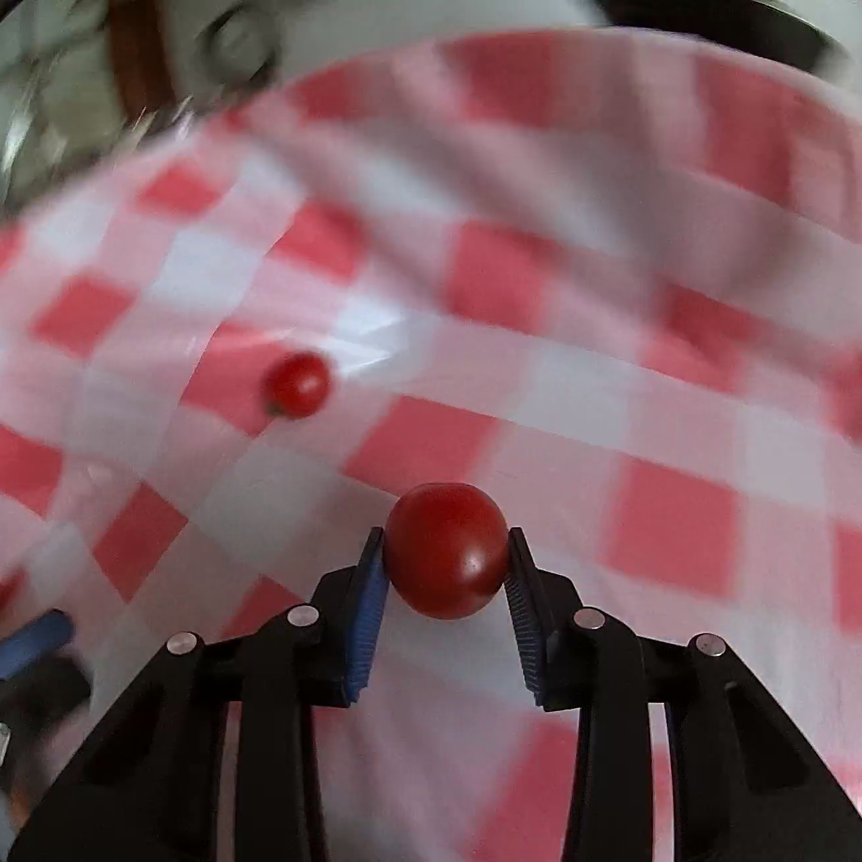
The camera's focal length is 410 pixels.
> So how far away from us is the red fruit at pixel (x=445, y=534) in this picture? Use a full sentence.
Along the camera's viewing axis, the red fruit at pixel (x=445, y=534) is 10.6 centimeters out.
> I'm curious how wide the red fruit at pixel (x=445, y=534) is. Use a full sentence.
Edge to edge, the red fruit at pixel (x=445, y=534) spans 3.5 centimeters.
